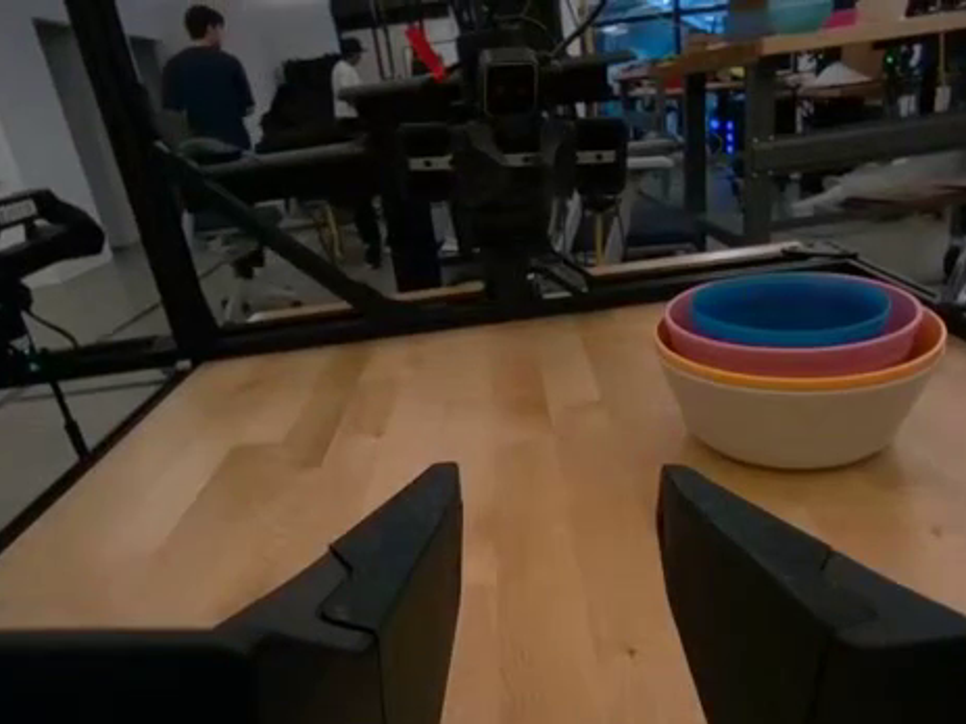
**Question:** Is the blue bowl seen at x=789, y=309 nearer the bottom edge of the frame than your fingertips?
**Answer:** No.

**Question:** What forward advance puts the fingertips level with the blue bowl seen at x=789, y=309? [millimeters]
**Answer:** Close to 384 mm.

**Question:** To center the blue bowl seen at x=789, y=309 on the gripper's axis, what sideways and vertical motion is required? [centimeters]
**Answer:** Go 21.3 cm to the right and 7.0 cm down.

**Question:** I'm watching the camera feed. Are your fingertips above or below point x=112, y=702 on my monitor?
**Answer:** In the image, the fingertips are above point x=112, y=702.

